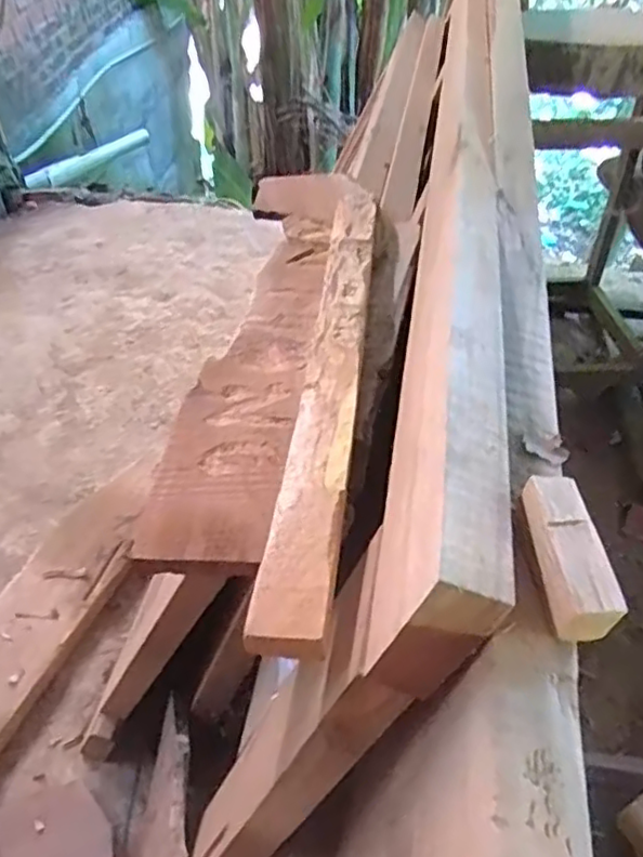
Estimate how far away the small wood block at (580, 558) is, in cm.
30.5
